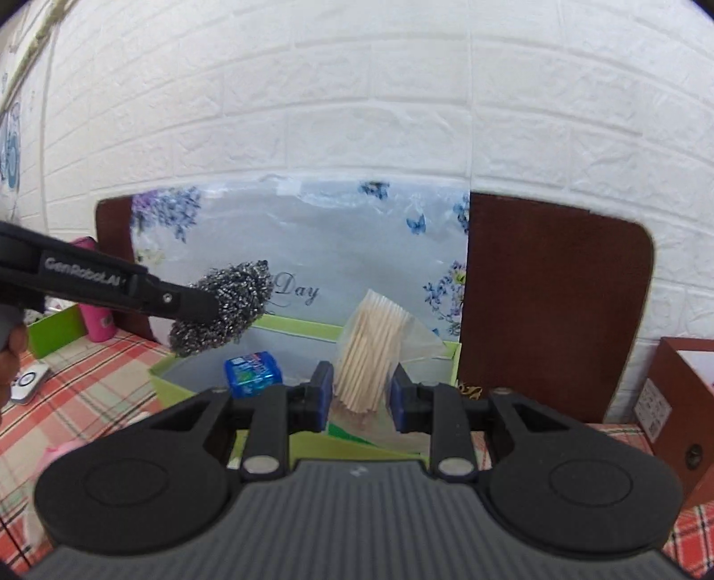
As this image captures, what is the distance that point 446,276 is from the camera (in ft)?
1.053

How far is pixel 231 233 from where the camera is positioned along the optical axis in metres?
0.382

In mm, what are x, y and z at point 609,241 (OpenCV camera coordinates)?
(249, -47, 257)

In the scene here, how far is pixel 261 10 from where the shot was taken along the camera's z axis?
0.298 metres

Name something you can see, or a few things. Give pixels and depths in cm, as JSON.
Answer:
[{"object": "blue packet", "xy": [252, 373], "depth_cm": 34.2}, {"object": "checked cloth", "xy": [98, 379], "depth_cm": 37.8}]

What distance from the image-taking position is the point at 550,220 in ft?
0.895

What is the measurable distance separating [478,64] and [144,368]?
59.0 cm

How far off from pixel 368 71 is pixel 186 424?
13.86 inches

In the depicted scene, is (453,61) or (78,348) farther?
(78,348)

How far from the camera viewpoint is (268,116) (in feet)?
1.137

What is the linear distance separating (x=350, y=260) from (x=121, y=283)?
0.844 feet

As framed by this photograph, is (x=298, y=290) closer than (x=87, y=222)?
Yes

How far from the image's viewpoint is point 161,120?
39.3 centimetres

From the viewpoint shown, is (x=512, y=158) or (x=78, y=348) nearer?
(x=512, y=158)

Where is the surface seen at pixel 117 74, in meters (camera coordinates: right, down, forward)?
(-0.443, -0.396, 0.392)

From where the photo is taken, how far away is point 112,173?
0.459 m

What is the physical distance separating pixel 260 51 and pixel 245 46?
2.8 centimetres

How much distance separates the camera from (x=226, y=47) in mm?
328
